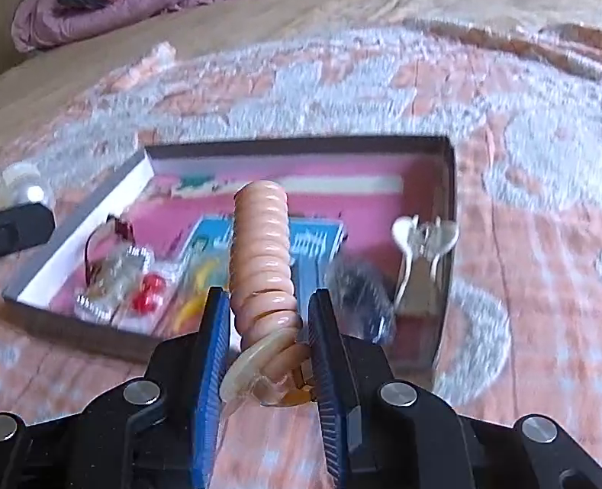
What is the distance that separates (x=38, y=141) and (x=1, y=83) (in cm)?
85.1

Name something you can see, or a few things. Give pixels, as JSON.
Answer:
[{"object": "orange coil tie", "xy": [263, 252]}, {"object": "yellow ring", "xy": [201, 286]}]

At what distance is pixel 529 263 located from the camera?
280 millimetres

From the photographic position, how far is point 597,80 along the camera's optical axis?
0.469 metres

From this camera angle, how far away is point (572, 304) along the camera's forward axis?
24.5 cm

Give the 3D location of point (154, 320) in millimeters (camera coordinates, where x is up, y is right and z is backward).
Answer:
(-52, -95, -296)

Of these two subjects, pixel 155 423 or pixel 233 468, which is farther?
pixel 233 468

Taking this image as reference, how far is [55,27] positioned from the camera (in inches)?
54.70

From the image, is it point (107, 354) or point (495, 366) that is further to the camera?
point (107, 354)

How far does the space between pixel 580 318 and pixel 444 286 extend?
89 millimetres

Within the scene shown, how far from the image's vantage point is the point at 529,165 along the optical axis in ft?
1.202

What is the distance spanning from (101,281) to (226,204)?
5.44 inches

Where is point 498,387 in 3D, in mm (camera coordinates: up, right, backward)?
(-77, 103, -221)

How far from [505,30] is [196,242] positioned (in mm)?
555

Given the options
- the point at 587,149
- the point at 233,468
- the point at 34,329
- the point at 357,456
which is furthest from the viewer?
the point at 587,149

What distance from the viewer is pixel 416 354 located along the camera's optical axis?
0.801 ft

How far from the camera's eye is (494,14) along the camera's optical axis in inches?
29.08

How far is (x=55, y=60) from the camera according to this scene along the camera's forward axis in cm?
126.5
